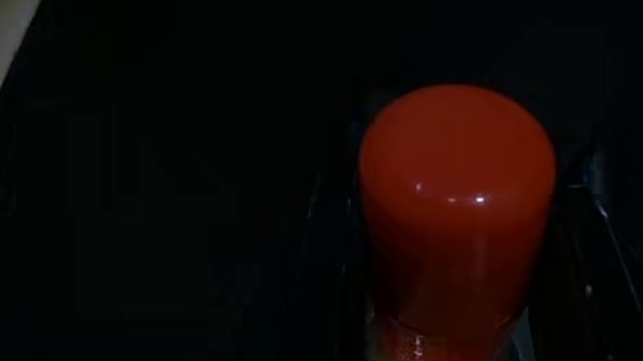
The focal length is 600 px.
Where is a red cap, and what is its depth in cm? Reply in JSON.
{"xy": [455, 161], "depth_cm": 7.1}
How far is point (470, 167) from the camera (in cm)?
7.0
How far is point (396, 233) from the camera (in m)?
0.07
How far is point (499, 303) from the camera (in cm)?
7.8
